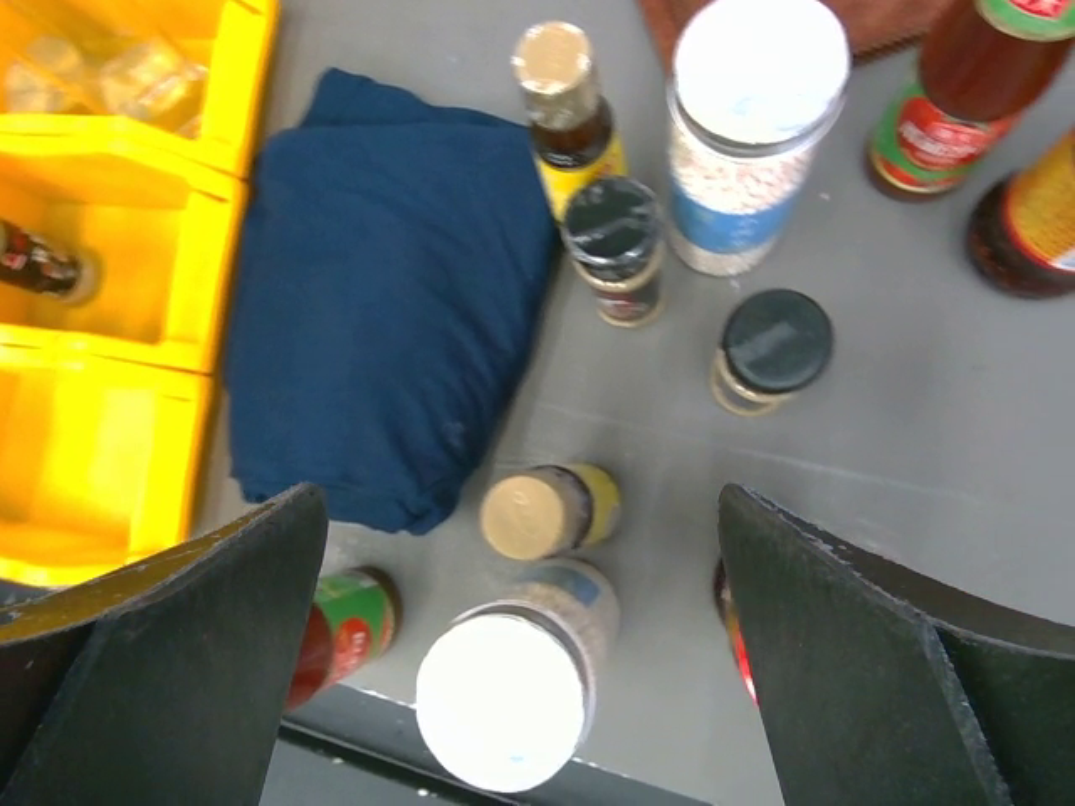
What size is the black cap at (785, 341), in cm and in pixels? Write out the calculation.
Actual span ≈ 4.0 cm
Edge pixels: (723, 341), (832, 341)
Span in the image = 832 - 723 = 109 px
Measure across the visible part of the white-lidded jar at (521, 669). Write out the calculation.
Actual span ≈ 5.4 cm
Edge pixels: (465, 613), (586, 734)
Span in the image = √((586 - 465)² + (734 - 613)²) = 171 px
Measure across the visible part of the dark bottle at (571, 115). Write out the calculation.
Actual span ≈ 3.2 cm
Edge pixels: (530, 127), (609, 104)
Span in the image = √((609 - 530)² + (127 - 104)²) = 82 px
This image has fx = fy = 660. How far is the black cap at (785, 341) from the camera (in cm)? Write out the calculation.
Distance from the camera = focal length × actual span / span in the image = 660 × 4.0 / 109 = 24.2 cm
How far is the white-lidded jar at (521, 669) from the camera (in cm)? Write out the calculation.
Distance from the camera = focal length × actual span / span in the image = 660 × 5.4 / 171 = 20.8 cm
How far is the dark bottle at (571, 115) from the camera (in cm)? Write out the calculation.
Distance from the camera = focal length × actual span / span in the image = 660 × 3.2 / 82 = 25.8 cm
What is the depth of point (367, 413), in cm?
33.6
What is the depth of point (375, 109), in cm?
38.9
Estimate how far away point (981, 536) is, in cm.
32.3
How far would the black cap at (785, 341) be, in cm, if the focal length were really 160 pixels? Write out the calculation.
Distance from the camera = focal length × actual span / span in the image = 160 × 4.0 / 109 = 5.9 cm
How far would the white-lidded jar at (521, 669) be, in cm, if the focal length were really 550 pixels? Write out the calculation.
Distance from the camera = focal length × actual span / span in the image = 550 × 5.4 / 171 = 17.4 cm
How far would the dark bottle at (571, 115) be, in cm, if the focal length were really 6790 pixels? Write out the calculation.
Distance from the camera = focal length × actual span / span in the image = 6790 × 3.2 / 82 = 265.0 cm
